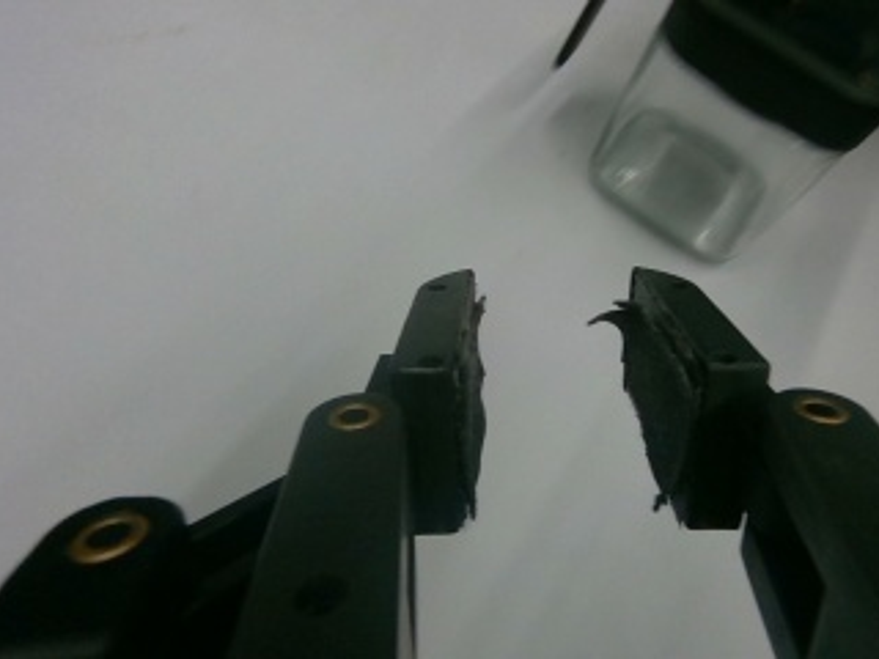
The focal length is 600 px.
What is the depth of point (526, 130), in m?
0.247
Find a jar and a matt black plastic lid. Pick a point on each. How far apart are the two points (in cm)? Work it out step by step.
Jar: at (770, 78), depth: about 16.7 cm
Matt black plastic lid: at (808, 59), depth: about 16.2 cm
Offset across the image: about 0.9 cm
Depth offset = 16.7 - 16.2 = 0.5 cm
Total distance = sqrt(offset across the image^2 + depth offset^2) = sqrt(0.9^2 + 0.5^2) = 1.0 cm
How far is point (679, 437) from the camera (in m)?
0.085
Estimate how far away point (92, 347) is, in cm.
16.6
